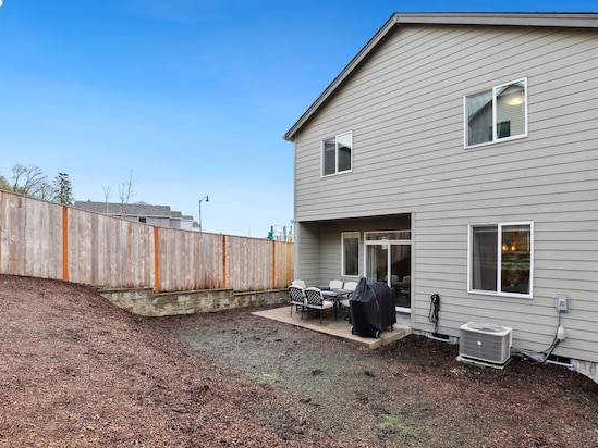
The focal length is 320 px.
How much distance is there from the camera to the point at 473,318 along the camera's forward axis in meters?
6.25

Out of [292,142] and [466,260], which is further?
[292,142]

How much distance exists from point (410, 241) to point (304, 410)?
544 cm

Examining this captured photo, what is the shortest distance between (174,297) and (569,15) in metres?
10.3

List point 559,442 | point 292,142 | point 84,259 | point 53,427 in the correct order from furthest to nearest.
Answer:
point 292,142 > point 84,259 > point 559,442 > point 53,427

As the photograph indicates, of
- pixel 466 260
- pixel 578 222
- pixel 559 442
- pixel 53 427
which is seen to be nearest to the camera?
pixel 53 427

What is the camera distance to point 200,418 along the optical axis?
3.11 m

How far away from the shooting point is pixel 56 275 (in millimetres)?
7167

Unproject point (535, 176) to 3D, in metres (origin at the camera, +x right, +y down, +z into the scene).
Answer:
(4.21, -0.84, 5.61)

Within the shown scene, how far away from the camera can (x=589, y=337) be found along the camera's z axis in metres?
4.98

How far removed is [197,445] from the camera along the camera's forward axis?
2592mm

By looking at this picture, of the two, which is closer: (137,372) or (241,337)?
(137,372)

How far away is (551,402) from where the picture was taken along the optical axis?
432 centimetres

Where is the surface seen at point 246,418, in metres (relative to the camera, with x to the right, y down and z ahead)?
(-0.57, 2.12, 3.45)

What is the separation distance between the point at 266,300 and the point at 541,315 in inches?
302

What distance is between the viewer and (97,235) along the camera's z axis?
306 inches

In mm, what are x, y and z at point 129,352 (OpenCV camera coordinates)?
(-2376, 1806, 4451)

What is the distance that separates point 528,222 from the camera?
5.62 m

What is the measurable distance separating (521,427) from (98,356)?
5.16 m

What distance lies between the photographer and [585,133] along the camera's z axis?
5119 millimetres

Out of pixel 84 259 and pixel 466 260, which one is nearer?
pixel 466 260

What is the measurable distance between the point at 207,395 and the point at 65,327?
2561 mm

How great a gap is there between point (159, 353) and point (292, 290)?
417cm
